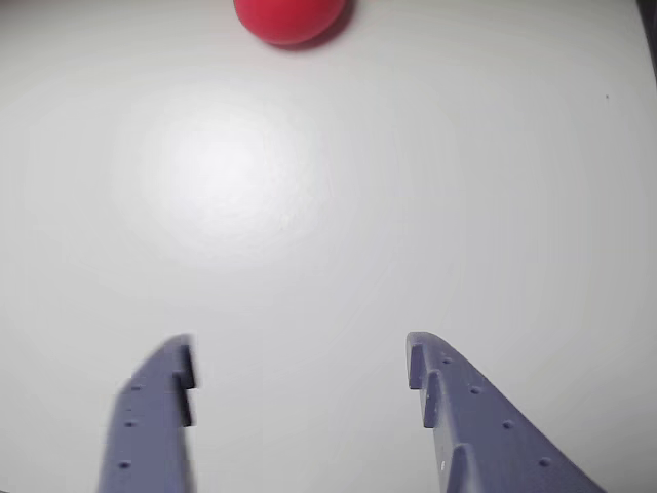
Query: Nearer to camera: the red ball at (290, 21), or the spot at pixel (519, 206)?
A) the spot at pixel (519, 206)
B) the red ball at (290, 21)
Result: B
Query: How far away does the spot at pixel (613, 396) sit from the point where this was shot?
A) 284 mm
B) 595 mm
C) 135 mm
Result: A
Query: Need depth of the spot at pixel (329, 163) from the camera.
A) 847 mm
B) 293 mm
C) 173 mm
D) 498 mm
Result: B
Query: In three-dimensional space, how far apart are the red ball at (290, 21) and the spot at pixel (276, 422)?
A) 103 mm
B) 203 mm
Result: B
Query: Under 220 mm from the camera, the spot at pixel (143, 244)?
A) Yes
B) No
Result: B
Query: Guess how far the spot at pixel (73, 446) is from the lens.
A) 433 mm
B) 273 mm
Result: B
